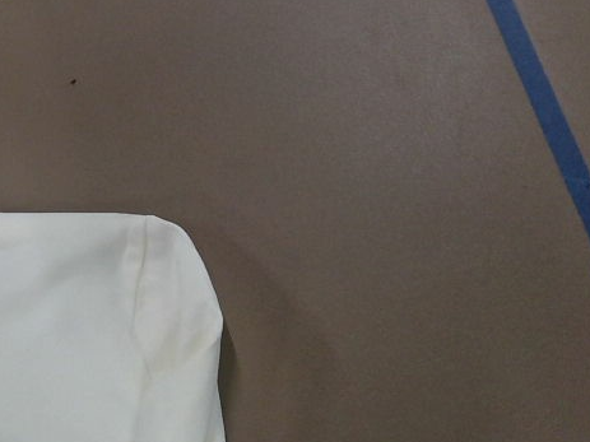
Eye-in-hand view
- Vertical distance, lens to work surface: 270 mm
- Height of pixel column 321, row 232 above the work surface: 0 mm
